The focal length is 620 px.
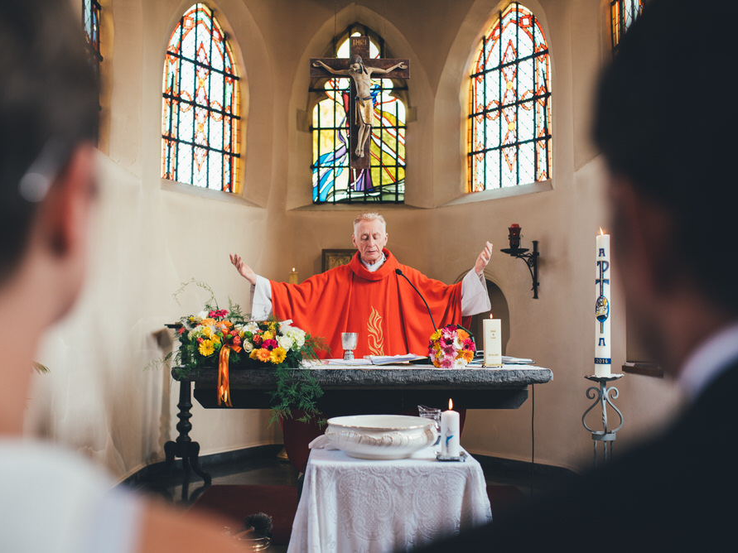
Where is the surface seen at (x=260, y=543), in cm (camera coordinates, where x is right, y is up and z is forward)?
(-57, -140, 323)

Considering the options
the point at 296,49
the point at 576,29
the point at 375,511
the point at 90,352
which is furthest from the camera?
the point at 296,49

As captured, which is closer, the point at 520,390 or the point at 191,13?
the point at 520,390

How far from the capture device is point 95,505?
321 millimetres

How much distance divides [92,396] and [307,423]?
77.3 inches

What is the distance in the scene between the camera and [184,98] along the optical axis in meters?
6.80

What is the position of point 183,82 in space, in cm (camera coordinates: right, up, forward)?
(-204, 214, 680)

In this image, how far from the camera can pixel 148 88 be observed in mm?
5889

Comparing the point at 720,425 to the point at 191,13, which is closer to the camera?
the point at 720,425

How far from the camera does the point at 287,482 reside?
222 inches

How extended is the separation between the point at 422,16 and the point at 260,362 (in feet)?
18.9

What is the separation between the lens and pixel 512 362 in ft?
11.8

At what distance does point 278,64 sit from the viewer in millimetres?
7454

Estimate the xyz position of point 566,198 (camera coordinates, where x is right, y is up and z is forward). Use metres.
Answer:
(1.95, 0.77, 6.14)

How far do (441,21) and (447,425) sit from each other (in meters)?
6.35

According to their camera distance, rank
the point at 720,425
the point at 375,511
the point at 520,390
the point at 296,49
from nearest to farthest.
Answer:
the point at 720,425 → the point at 375,511 → the point at 520,390 → the point at 296,49

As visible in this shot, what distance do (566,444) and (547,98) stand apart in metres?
3.61

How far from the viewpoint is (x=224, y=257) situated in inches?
269

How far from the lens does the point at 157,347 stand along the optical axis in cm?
596

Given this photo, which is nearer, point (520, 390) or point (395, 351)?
point (520, 390)

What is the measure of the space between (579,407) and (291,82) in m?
4.91

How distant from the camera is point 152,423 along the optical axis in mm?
5850

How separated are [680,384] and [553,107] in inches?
255
